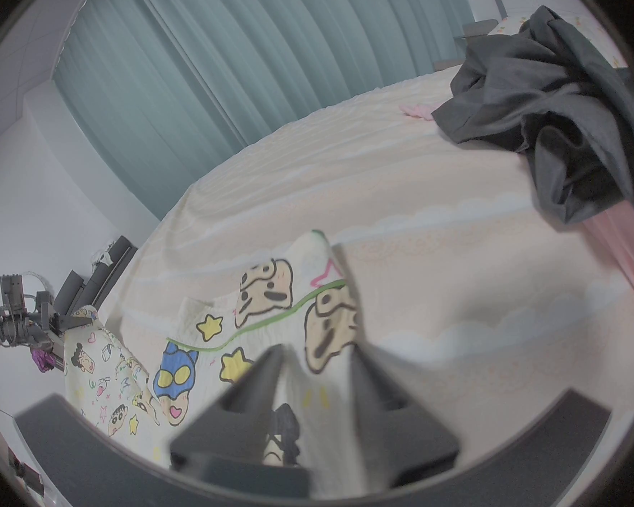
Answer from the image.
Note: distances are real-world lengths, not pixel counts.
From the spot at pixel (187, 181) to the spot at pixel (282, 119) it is 1101 mm.
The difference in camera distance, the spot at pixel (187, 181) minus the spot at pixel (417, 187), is 1327 mm.
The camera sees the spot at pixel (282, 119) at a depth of 1050 mm.
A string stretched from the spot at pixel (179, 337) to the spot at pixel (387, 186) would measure 202 mm.
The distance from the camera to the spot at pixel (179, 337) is 109 mm.
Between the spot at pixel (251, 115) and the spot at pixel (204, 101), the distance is 376 mm.
